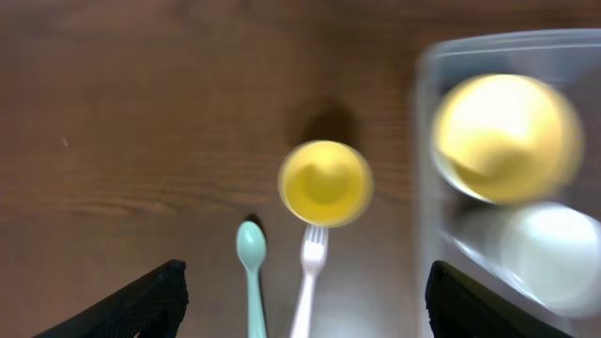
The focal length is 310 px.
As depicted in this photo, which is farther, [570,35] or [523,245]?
[570,35]

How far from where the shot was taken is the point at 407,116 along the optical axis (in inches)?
13.77

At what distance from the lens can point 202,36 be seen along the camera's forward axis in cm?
37.5

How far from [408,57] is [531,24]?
0.469ft

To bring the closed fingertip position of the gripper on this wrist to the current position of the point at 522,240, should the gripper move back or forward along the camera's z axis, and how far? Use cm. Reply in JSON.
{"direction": "forward", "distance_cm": 13.6}

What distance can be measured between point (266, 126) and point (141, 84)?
6.62 inches

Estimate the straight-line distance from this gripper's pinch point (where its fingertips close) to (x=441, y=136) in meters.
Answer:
0.23

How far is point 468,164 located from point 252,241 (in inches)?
9.49

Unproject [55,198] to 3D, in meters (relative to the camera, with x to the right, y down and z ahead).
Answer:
(-0.312, 0.037, 0.381)

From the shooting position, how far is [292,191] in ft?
0.92

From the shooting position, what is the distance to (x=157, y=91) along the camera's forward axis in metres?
0.38

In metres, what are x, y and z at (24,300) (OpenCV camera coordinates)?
(-0.347, 0.164, 0.378)

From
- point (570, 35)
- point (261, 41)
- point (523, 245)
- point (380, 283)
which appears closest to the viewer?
point (523, 245)

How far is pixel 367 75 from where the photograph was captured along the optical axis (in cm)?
35.6

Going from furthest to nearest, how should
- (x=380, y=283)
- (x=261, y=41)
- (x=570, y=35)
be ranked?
(x=261, y=41) > (x=380, y=283) > (x=570, y=35)

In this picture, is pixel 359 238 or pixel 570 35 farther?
pixel 359 238

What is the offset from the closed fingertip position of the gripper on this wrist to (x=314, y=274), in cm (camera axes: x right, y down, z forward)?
(1.4, 8.6, 25.1)

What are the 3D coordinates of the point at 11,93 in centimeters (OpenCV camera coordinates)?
(-37.8, -9.9, 39.2)

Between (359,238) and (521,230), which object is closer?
(521,230)

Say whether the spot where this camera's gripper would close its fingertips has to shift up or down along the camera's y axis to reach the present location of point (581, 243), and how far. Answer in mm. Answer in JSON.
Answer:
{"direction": "down", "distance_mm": 20}

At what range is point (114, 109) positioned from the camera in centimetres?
38.0

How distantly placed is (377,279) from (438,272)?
10.90 inches

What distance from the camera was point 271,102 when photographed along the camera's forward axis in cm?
36.4

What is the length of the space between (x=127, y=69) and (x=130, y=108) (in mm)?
51

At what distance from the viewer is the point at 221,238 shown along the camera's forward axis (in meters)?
0.36

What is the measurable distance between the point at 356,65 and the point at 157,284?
33.4 centimetres

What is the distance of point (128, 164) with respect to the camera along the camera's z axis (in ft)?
1.23
